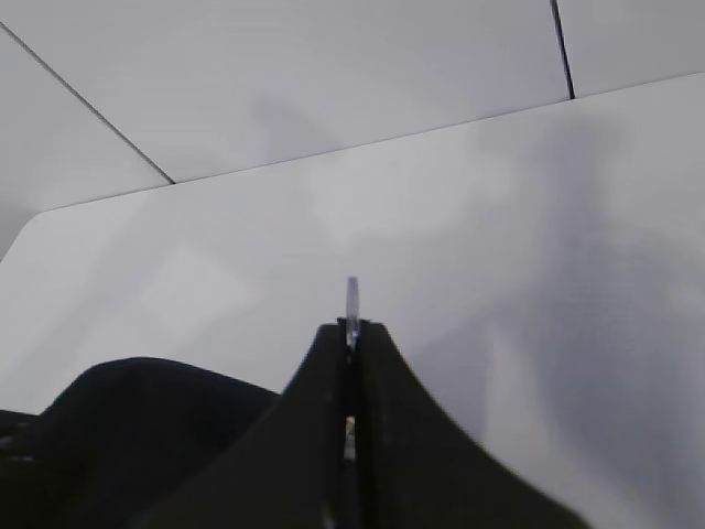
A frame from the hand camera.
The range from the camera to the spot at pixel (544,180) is 387 mm.
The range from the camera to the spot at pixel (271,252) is 484 mm.
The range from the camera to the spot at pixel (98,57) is 483 mm.
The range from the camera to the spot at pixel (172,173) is 616 mm.
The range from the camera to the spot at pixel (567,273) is 337 mm.
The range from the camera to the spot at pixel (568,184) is 376 mm.
